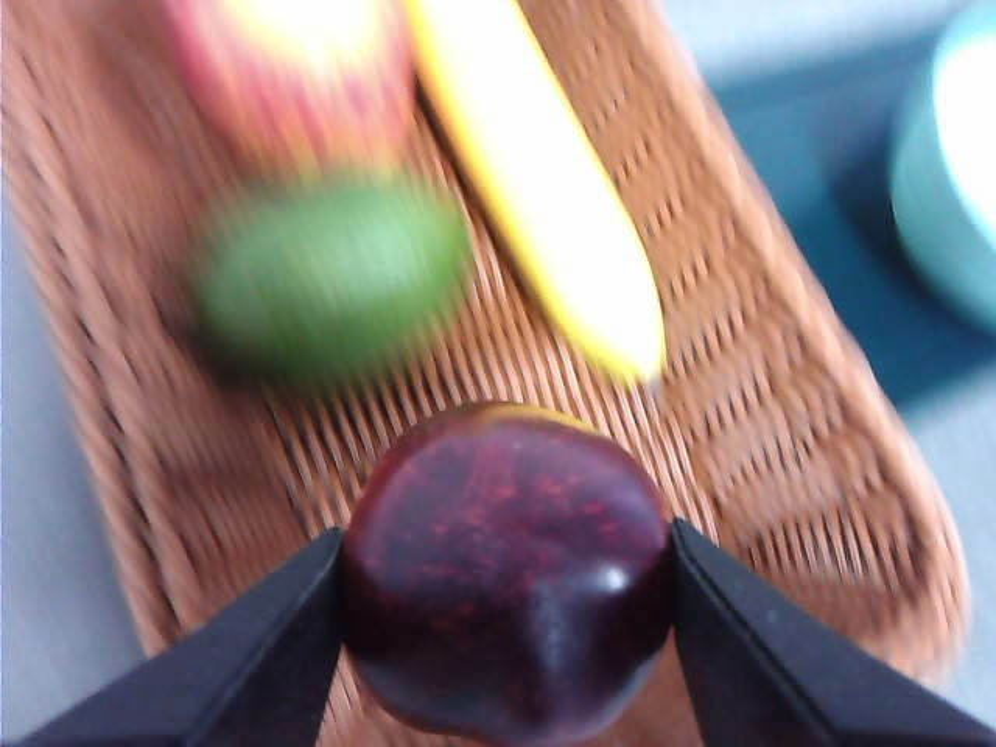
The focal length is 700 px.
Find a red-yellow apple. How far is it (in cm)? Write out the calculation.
Pixel: (298, 70)
Edge pixels: (192, 80), (410, 80)
Size in pixels = 410 - 192 = 218 px
Physical size ≈ 6.2 cm
Distance from the camera = focal length × physical size / size in pixels = 700 × 6.2 / 218 = 19.9 cm
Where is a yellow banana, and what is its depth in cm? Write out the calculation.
Pixel: (537, 178)
Edge pixels: (488, 216), (598, 158)
Size in pixels = √((598 - 488)² + (216 - 158)²) = 124 px
Physical size ≈ 4.2 cm
Distance from the camera = focal length × physical size / size in pixels = 700 × 4.2 / 124 = 23.7 cm
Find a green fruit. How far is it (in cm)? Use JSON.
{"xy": [330, 279], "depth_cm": 18.8}
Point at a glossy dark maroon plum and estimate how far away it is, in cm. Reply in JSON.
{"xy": [509, 568], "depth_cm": 9.9}
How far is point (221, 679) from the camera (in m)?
0.077
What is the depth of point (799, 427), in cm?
21.4
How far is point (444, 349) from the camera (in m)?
0.243
